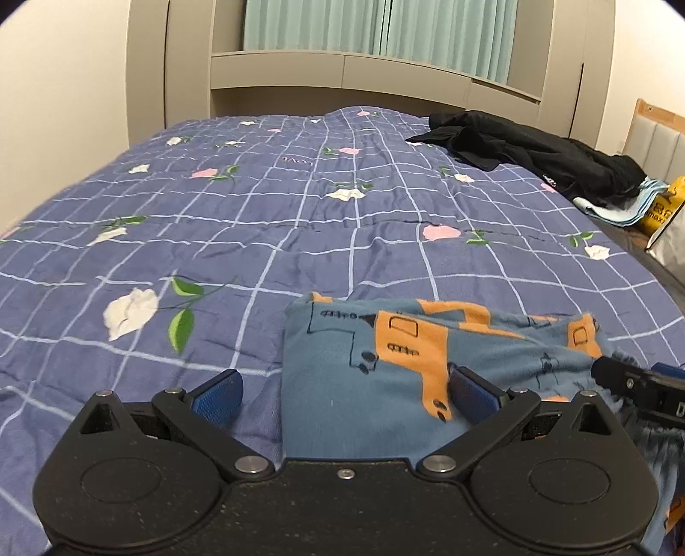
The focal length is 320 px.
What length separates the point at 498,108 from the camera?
1.411m

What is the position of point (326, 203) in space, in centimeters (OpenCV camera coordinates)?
(-2.3, -10.5, 36.0)

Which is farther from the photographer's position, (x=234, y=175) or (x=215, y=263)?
(x=234, y=175)

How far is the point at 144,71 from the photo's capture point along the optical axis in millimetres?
1160

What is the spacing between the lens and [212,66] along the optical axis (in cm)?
123.9

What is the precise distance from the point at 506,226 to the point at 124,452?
0.400 metres

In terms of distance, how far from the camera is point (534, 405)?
0.080 metres

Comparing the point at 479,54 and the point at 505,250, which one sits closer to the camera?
the point at 505,250

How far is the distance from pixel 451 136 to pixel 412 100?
106.9 centimetres

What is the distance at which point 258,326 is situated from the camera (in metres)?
0.193

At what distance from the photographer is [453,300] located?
0.681 feet

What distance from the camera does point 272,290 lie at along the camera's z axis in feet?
0.726

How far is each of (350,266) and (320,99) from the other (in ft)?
5.247

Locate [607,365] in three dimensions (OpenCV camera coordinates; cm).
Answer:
(16.2, 4.4, 14.6)

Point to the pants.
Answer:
[385,364]

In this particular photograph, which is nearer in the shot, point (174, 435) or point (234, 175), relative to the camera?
point (174, 435)

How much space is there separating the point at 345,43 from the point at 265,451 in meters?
2.165

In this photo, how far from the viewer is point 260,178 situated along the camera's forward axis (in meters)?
0.419

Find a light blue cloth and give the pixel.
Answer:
(618, 213)
